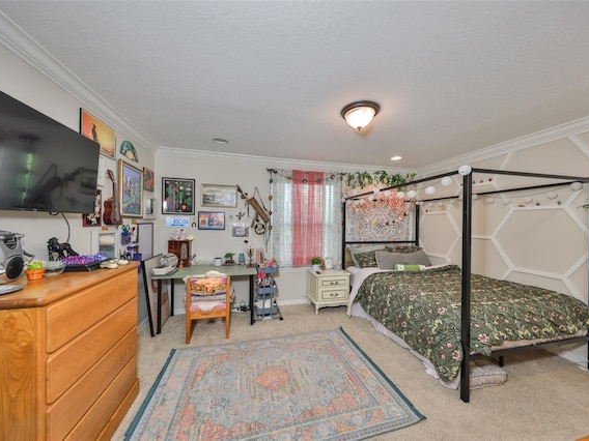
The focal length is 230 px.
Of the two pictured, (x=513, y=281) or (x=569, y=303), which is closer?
(x=569, y=303)

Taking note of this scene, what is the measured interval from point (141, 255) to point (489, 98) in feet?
13.0

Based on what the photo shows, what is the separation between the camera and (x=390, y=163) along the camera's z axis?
3.97 meters

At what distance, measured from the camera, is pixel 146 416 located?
5.46 feet

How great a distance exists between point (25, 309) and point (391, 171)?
15.2ft

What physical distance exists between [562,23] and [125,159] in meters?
3.65

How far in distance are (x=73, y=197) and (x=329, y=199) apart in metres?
3.22

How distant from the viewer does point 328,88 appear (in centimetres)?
178

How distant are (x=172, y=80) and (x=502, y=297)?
11.6ft

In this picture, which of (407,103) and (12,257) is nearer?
(12,257)

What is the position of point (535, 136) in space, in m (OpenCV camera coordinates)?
(2.84, -0.99, 2.60)

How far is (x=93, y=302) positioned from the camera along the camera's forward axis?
1.35m

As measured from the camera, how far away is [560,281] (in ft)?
7.94

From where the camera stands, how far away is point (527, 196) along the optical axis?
2.70 metres

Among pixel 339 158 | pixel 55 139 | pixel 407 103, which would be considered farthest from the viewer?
pixel 339 158

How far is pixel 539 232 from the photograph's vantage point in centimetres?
259

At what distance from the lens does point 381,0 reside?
1063mm

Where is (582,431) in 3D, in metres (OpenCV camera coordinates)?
(1.97, 1.44, 1.50)

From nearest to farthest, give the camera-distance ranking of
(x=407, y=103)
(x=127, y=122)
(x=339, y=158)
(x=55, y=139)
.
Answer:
(x=55, y=139)
(x=407, y=103)
(x=127, y=122)
(x=339, y=158)

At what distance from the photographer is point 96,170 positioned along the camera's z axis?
6.11ft

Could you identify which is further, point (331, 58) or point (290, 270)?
point (290, 270)

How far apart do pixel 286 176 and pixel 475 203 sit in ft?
9.52

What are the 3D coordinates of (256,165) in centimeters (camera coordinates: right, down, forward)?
(-61, -91, 375)
